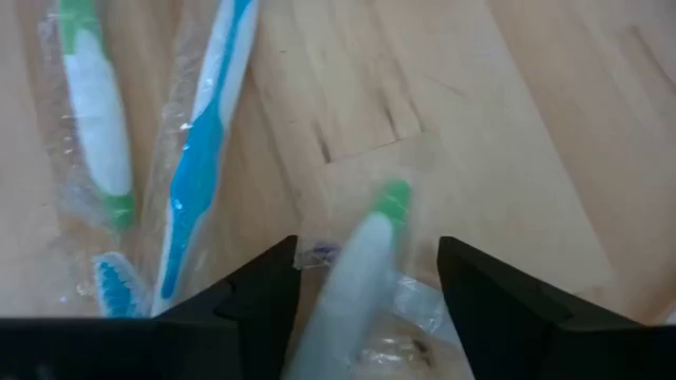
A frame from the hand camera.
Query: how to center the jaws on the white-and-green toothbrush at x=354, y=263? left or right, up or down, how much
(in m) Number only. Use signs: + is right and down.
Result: [-0.006, 0.003]
